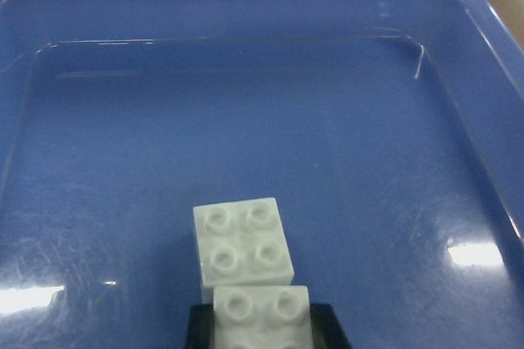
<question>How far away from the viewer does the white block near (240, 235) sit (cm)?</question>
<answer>16.4 cm</answer>
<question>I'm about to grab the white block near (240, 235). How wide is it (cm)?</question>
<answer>3.1 cm</answer>
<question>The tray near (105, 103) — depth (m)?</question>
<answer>0.226 m</answer>
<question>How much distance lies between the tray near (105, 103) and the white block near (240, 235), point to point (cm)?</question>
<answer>10.6 cm</answer>
